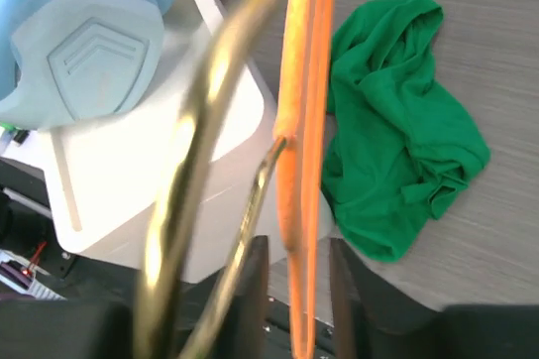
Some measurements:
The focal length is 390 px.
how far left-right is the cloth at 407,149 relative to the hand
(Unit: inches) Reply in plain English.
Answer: For the cloth: 4.9 inches right.
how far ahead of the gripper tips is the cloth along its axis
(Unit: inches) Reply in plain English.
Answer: 10.0 inches more.
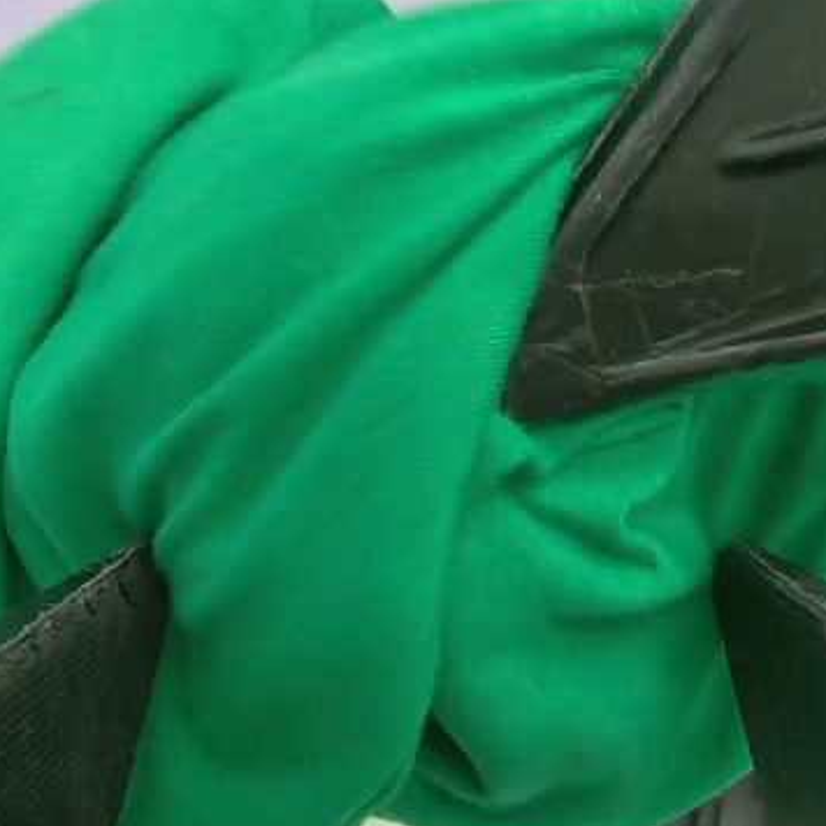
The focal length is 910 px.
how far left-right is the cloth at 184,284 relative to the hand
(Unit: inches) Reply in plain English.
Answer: For the cloth at 184,284: 1.2 inches left.
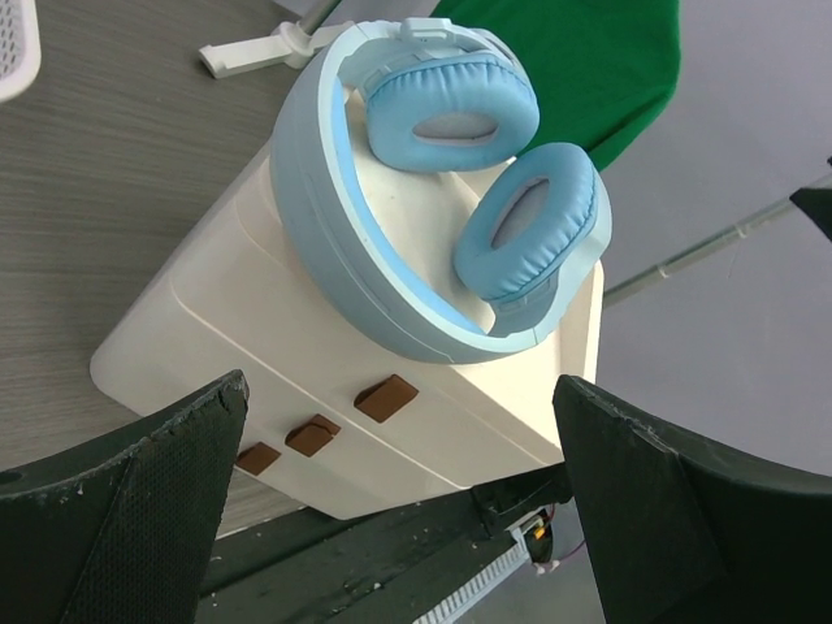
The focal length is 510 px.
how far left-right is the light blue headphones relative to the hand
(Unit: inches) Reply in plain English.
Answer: For the light blue headphones: 0.8 inches right.
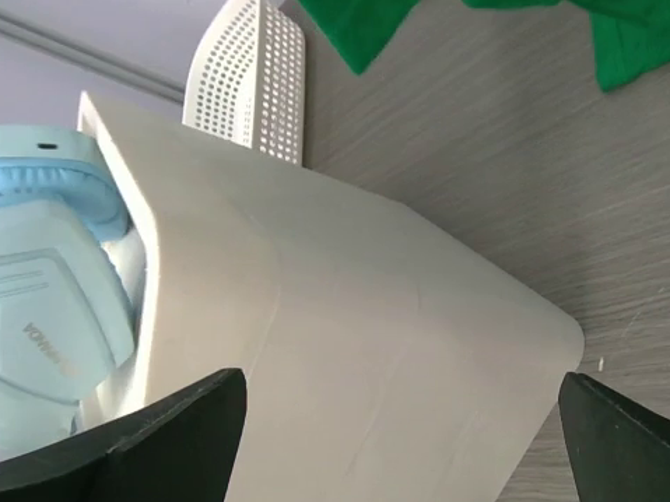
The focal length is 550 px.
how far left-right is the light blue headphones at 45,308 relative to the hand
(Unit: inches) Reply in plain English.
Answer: For the light blue headphones at 45,308: 7.0 inches left.
